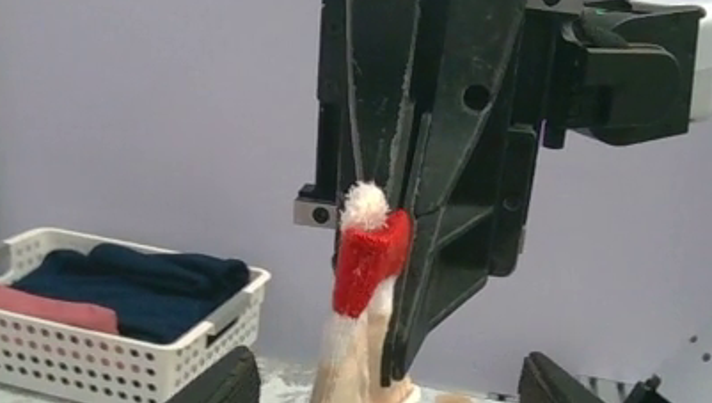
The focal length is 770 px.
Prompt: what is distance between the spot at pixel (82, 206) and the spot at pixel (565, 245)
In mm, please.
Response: Close to 563 millimetres.

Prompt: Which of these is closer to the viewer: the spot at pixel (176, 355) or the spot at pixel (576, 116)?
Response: The spot at pixel (576, 116) is the nearer one.

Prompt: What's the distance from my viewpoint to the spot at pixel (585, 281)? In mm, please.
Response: 806 millimetres, roughly.

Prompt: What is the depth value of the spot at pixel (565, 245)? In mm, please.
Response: Somewhere near 802 millimetres.

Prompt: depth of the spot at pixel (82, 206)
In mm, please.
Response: The spot at pixel (82, 206) sits about 928 millimetres away.

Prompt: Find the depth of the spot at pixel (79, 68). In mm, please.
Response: It's 884 millimetres away.

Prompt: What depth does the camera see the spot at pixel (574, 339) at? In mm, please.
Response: 824 millimetres, roughly.

